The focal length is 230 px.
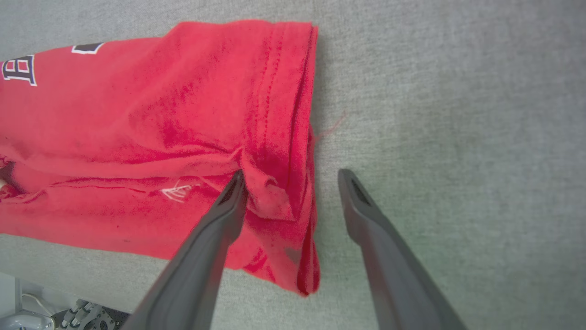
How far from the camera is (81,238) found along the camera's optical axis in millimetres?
163

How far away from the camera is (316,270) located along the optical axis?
0.116 m

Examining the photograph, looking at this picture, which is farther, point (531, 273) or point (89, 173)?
point (89, 173)

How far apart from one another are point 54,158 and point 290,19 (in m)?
0.193

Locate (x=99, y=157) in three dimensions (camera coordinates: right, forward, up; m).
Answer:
(-0.125, 0.142, 0.002)

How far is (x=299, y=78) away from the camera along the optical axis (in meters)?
0.103

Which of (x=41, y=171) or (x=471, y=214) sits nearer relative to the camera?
(x=471, y=214)

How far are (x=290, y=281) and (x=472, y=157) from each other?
0.103 m

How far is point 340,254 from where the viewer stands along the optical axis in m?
0.114

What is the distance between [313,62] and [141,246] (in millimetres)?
158

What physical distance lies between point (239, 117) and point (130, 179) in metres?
0.091

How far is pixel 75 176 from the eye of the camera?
15.1cm

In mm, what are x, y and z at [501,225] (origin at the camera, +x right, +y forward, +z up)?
(93, 94, -29)

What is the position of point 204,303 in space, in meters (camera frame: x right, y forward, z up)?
(-0.024, 0.061, -0.039)

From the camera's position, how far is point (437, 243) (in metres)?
0.102

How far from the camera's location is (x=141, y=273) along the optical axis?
158 mm

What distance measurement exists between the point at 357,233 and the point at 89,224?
187 mm

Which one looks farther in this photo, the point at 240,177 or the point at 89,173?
the point at 89,173

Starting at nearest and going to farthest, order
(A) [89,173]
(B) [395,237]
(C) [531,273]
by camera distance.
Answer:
(B) [395,237] → (C) [531,273] → (A) [89,173]

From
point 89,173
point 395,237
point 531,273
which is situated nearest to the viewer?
point 395,237

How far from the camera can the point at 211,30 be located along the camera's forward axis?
109mm

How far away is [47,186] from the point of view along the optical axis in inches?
6.68

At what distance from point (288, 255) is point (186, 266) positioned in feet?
0.202
